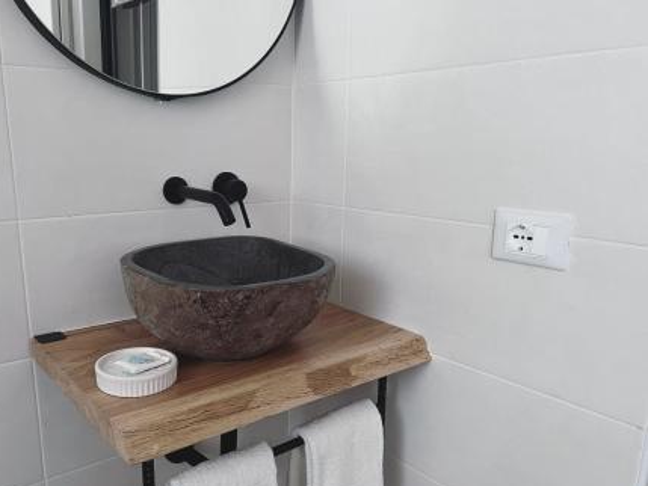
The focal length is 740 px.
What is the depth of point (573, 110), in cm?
101.7
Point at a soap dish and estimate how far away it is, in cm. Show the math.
Pixel: (136, 372)
Edges: (95, 375), (177, 367)
Size in pixels = √((177 − 95)² + (375 − 367)²) = 82 px
Real size ≈ 11.6 cm
Distance = focal length × real size ÷ size in pixels = 740 × 11.6 ÷ 82 = 104.7 cm
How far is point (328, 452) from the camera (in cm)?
119.3
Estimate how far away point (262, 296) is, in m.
1.044
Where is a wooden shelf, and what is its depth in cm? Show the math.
Pixel: (225, 384)
Edges: (71, 399), (428, 353)
Size in pixels = √((428 − 71)² + (399 − 353)²) = 360 px
Real size ≈ 53.4 cm
Distance = focal length × real size ÷ size in pixels = 740 × 53.4 ÷ 360 = 109.8 cm
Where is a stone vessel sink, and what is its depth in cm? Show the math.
Pixel: (225, 293)
Edges: (127, 295), (327, 292)
Size in pixels = √((327 − 127)² + (295 − 292)²) = 200 px
Real size ≈ 29.3 cm
Distance = focal length × real size ÷ size in pixels = 740 × 29.3 ÷ 200 = 108.4 cm
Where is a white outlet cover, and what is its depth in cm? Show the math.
Pixel: (532, 237)
Edges: (494, 230), (568, 243)
Size in pixels = √((568 − 494)² + (243 − 230)²) = 75 px
Real size ≈ 11.0 cm
Distance = focal length × real size ÷ size in pixels = 740 × 11.0 ÷ 75 = 108.5 cm
